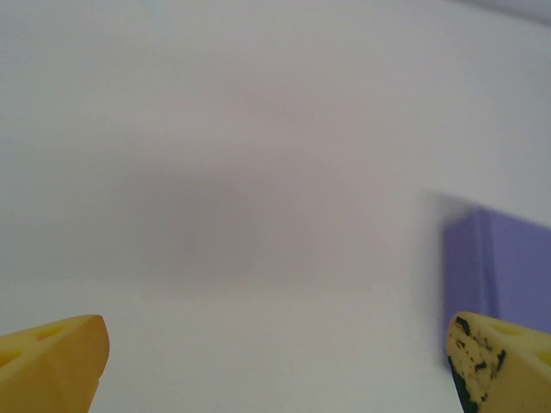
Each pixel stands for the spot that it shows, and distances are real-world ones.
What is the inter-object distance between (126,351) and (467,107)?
0.373 meters

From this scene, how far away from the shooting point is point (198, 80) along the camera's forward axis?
282 millimetres

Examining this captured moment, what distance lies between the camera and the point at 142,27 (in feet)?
0.953

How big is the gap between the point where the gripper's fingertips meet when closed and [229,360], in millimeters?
130

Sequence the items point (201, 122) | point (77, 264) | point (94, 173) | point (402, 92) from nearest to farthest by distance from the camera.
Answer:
point (77, 264)
point (94, 173)
point (201, 122)
point (402, 92)

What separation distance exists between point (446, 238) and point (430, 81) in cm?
17.3

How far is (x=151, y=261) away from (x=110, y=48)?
18.2 cm

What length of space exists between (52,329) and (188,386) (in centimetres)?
13.6

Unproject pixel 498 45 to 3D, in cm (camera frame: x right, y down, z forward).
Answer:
(27.2, -19.4, 40.2)

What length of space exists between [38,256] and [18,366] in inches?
6.57

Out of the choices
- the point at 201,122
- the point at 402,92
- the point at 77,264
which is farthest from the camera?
the point at 402,92

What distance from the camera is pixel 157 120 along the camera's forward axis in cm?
25.8

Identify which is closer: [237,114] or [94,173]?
[94,173]

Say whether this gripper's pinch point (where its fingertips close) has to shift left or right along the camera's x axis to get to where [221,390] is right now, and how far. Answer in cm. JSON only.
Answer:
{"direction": "left", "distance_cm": 3.2}

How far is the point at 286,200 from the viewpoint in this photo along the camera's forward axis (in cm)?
25.7

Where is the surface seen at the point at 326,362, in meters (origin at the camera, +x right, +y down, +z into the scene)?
(0.035, 0.101, 0.218)

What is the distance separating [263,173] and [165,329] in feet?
0.423

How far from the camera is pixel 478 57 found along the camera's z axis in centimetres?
38.4

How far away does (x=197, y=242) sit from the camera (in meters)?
0.229

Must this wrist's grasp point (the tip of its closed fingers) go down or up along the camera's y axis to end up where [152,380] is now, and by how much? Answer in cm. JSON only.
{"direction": "down", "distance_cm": 6.5}

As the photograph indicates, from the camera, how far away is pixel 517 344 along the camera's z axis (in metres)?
0.071

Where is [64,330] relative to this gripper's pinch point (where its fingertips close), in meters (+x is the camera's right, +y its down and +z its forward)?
(-0.052, -0.005, -0.013)

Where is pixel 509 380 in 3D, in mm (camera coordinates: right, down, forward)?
(49, 36, 69)

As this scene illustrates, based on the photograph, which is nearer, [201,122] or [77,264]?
[77,264]

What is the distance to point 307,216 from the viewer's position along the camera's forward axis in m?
0.256

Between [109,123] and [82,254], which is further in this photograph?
[109,123]

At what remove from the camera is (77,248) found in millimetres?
210
